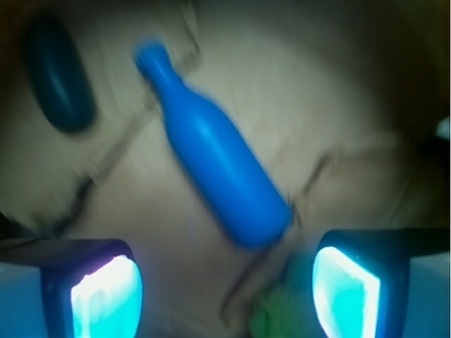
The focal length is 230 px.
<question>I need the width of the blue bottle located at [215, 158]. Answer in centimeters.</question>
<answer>Roughly 3.1 cm.</answer>
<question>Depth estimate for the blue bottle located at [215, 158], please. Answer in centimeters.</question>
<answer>Estimated at 10.7 cm.</answer>
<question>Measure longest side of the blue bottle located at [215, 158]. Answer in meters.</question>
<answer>Looks like 0.110 m.</answer>
